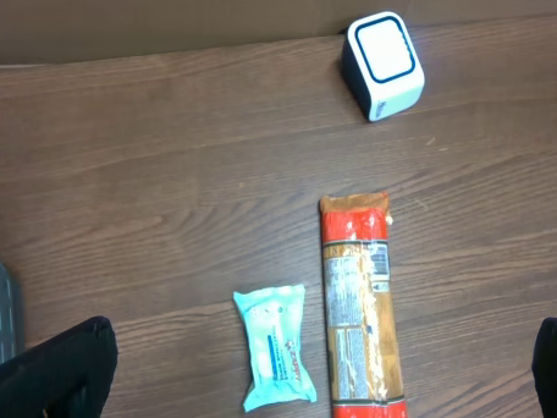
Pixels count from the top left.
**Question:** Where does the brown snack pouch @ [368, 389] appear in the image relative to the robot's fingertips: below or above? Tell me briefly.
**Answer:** The brown snack pouch @ [368, 389] appears below the robot's fingertips in the image.

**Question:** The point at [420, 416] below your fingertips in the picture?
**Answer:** Yes.

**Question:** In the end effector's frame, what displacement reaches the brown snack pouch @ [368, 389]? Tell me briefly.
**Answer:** Roughly 2.1 inches to the right, 12.1 inches down and 9.0 inches forward.

